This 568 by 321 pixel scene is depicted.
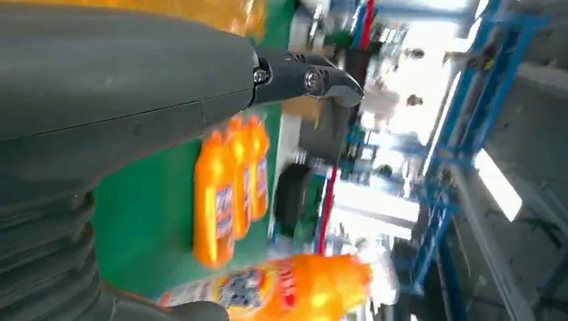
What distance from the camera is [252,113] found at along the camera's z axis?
66.0 cm

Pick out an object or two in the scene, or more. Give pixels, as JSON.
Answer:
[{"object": "held bottle", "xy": [295, 294]}]

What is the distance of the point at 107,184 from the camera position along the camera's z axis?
1.149 feet
